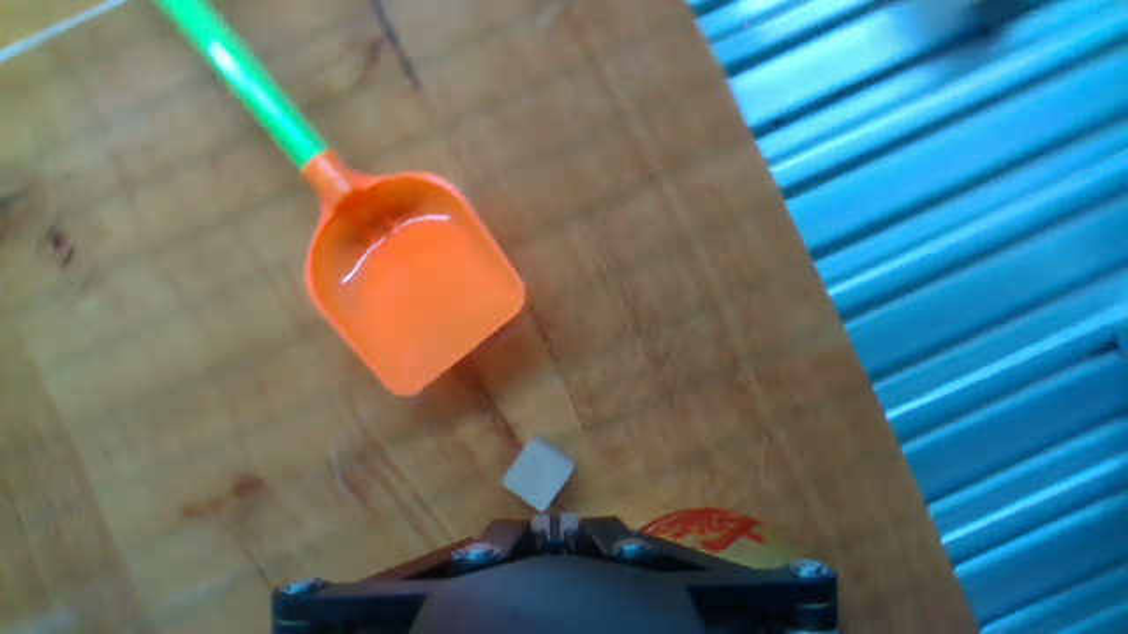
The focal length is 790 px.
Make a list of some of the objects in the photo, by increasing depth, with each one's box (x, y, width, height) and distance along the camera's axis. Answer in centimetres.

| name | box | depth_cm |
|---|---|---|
| small white block | [502, 439, 73, 73] | 44.3 |
| orange toy shovel | [153, 0, 372, 396] | 45.8 |

